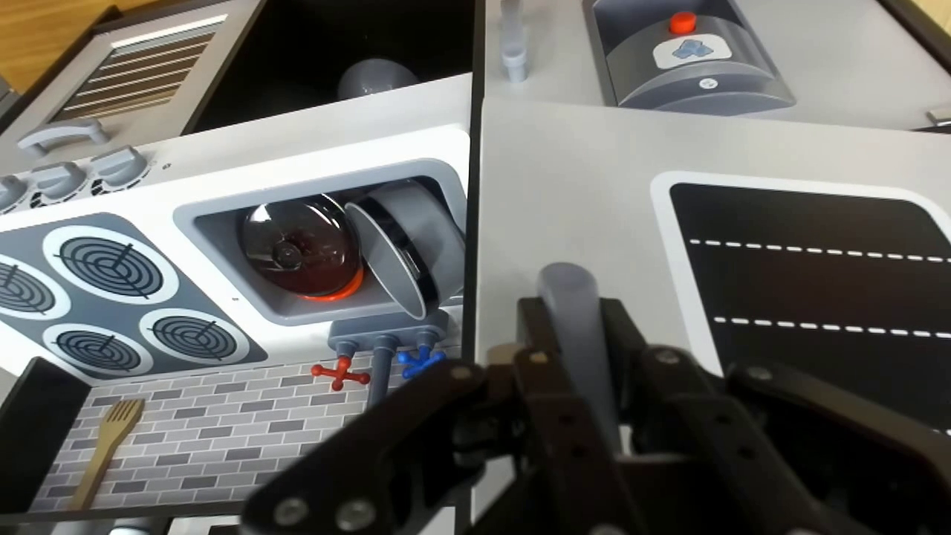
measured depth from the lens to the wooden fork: 27 inches
